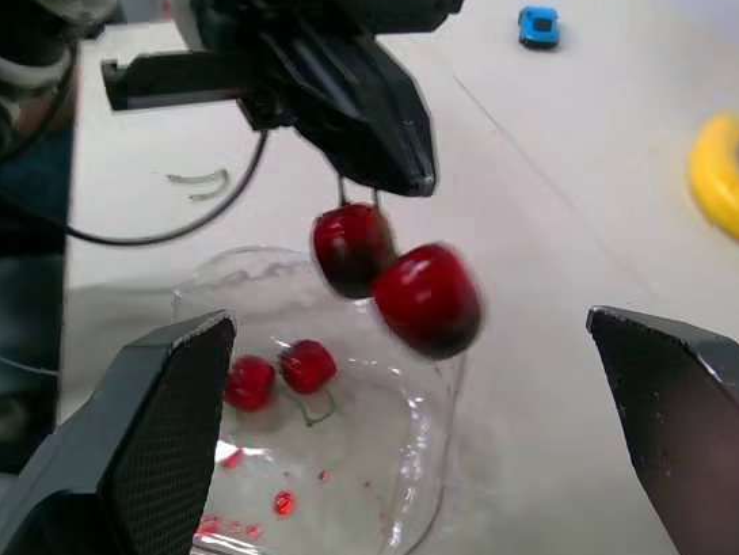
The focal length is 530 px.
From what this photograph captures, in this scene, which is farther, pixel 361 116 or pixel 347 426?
pixel 347 426

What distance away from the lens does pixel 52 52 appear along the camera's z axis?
0.796ft

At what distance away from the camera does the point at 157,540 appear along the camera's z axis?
0.212 ft

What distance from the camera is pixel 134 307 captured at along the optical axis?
1.111 feet

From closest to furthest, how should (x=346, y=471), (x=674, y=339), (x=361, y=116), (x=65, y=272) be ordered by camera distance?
1. (x=674, y=339)
2. (x=361, y=116)
3. (x=346, y=471)
4. (x=65, y=272)

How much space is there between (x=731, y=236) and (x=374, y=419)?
12.66 inches

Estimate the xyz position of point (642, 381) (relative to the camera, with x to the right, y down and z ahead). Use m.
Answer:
(0.043, 0.017, 0.084)

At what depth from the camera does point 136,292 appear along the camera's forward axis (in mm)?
345

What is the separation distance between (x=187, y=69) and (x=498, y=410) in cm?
23.4

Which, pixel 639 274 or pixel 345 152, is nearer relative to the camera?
pixel 345 152

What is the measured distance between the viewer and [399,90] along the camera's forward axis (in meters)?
0.14

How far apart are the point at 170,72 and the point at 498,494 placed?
0.24 metres

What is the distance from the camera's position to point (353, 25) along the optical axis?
15.6 cm

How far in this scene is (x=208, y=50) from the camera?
0.529ft

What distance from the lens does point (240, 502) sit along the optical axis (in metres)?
0.26

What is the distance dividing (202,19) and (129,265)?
24.0 cm

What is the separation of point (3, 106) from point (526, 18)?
558 millimetres

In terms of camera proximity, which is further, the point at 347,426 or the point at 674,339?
the point at 347,426

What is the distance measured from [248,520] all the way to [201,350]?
207 mm

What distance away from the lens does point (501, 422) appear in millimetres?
296

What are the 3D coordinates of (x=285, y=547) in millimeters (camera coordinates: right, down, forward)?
(-40, 127, 249)

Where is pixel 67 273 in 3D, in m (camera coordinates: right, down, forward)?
(-0.204, -0.003, 0.357)

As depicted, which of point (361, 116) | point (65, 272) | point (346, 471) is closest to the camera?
point (361, 116)
